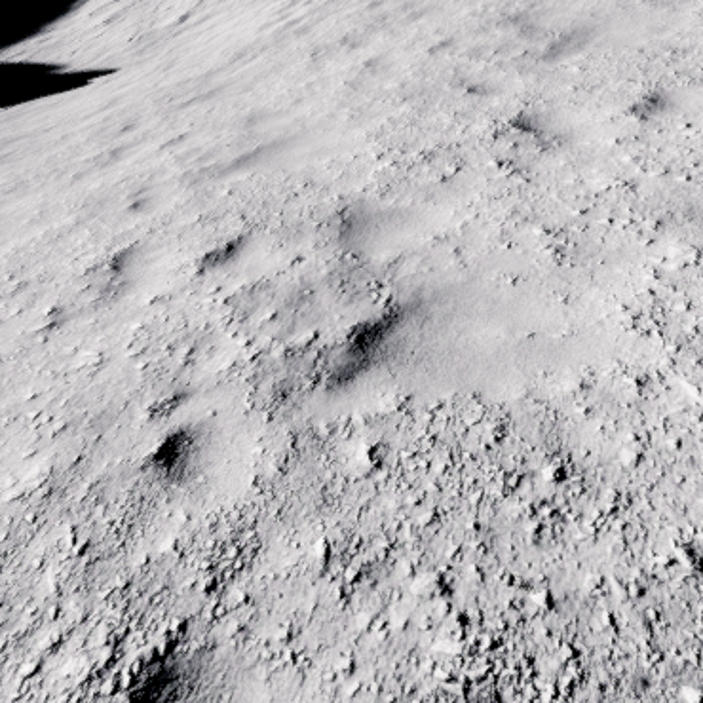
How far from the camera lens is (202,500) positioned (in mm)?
2995

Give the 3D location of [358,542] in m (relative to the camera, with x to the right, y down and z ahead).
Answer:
(0.01, 0.84, 2.71)

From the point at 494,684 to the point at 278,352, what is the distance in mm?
2274

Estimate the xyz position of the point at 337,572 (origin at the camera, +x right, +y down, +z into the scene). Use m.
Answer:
(-0.07, 0.93, 2.60)

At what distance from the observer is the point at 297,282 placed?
4.59 meters

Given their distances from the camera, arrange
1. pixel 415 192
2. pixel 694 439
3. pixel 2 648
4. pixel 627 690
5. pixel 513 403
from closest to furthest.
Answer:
pixel 627 690 → pixel 2 648 → pixel 694 439 → pixel 513 403 → pixel 415 192

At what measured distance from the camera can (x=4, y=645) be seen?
2.49 m

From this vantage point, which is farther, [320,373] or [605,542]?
[320,373]

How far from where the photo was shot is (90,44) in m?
18.5

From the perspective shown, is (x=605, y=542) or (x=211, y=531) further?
(x=211, y=531)

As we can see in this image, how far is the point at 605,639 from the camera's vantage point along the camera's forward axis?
2.29 metres

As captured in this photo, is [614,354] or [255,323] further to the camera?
[255,323]

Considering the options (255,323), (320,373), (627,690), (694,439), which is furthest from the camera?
(255,323)

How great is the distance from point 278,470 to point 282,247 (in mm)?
2483

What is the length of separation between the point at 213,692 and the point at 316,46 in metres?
11.2

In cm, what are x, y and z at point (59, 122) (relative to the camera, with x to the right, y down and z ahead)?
(-594, -465, 1165)

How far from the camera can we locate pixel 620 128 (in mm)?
5595

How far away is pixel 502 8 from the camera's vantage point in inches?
387

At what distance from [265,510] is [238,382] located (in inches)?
40.3

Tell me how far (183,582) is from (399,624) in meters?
0.95

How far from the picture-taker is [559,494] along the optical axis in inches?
110

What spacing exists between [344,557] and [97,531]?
4.11 ft

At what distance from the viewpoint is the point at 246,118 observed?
8.63 meters
